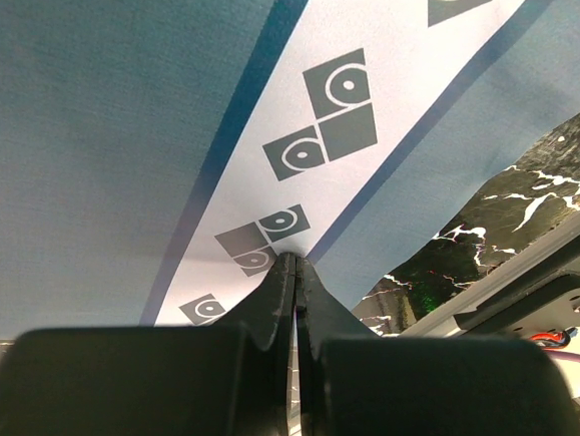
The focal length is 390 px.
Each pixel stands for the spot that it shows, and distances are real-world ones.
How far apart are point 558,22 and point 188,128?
91mm

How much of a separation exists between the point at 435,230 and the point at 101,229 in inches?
4.56

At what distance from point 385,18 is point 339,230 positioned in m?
0.073

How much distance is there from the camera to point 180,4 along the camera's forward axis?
74 mm

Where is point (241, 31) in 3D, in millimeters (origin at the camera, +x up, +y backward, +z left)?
(38, -80, 10)

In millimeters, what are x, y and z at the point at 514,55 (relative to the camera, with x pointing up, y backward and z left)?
(40, -93, -55)

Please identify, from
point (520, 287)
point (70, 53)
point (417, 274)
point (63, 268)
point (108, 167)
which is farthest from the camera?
point (520, 287)

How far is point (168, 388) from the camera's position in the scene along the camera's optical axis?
0.031 m

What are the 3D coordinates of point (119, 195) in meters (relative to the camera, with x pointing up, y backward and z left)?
(0.006, -0.111, 0.048)

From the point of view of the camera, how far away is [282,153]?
0.354 ft

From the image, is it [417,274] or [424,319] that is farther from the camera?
[424,319]

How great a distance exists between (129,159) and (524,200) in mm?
144

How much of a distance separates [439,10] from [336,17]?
23 millimetres

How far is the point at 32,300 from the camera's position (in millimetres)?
142

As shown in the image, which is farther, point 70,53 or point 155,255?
point 155,255

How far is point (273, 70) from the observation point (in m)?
0.088

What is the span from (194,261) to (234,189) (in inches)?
1.50

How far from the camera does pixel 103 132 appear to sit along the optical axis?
0.094 metres

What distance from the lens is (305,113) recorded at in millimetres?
98

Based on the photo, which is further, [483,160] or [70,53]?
[483,160]

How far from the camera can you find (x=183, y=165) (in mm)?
106

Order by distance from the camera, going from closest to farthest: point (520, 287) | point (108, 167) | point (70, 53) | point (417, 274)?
point (70, 53) < point (108, 167) < point (417, 274) < point (520, 287)

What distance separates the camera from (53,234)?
11.9 cm
